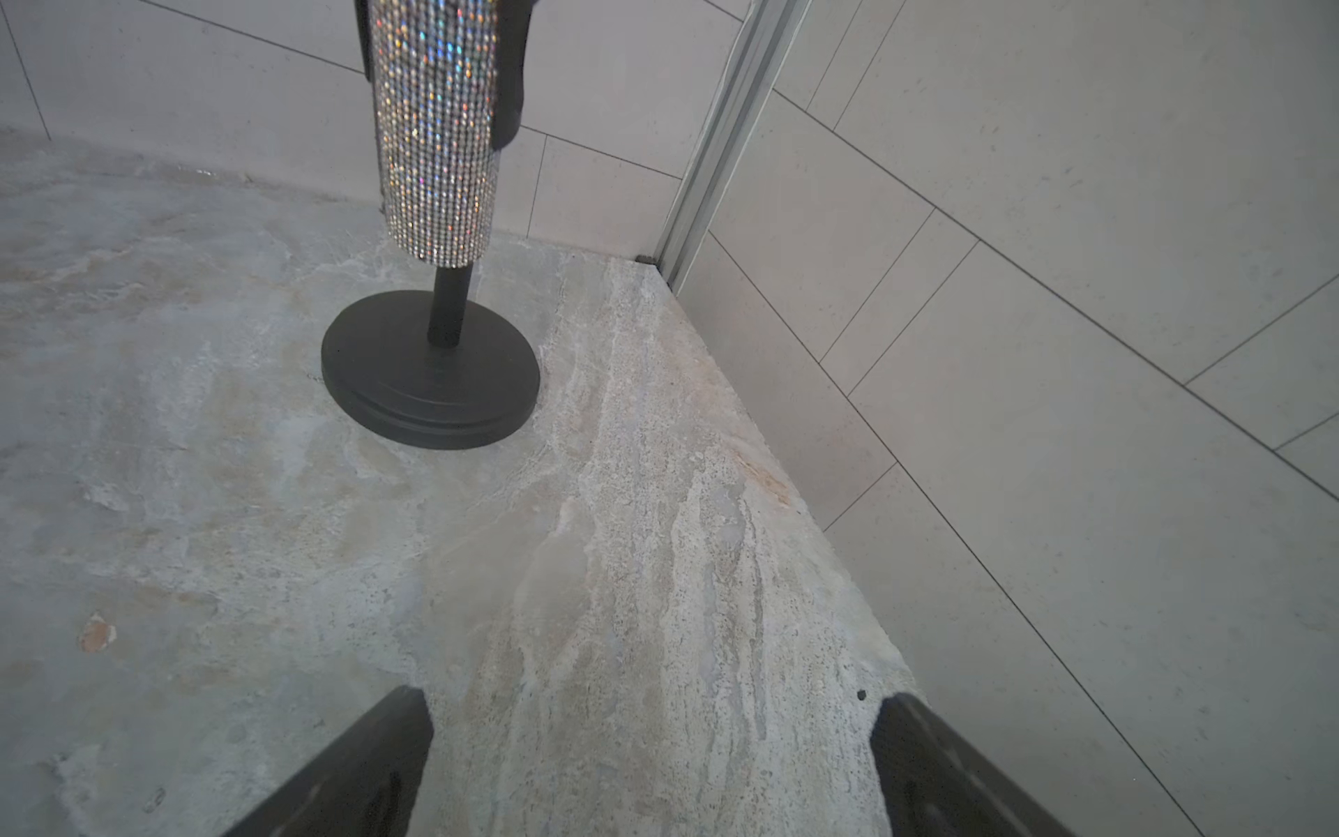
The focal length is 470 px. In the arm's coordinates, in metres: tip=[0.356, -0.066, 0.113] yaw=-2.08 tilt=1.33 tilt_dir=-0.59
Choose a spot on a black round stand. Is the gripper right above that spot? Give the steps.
Black round stand: pixel (429, 367)
Going straight down, the gripper lands at: (548, 835)
Gap right in the picture ≈ -0.103 m
Gap up in the picture ≈ 0.178 m
Picture right, in the arm's axes = (cos(yaw), sin(yaw)) = (cos(-2.08), sin(-2.08)) = (-0.487, -0.873)
Picture up, in the arm's axes = (-sin(yaw), cos(yaw)) = (0.873, -0.487)
Move = gap right × picture right + gap up × picture up = -0.103 × (-0.487, -0.873) + 0.178 × (0.873, -0.487) = (0.206, 0.003) m
Target = tip + move = (0.356, -0.066) + (0.206, 0.003) = (0.562, -0.063) m
Distance to move = √(0.206² + 0.003²) = 0.206 m
Lined up (within 0.02 m)? 0.206 ≥ 0.02, so no
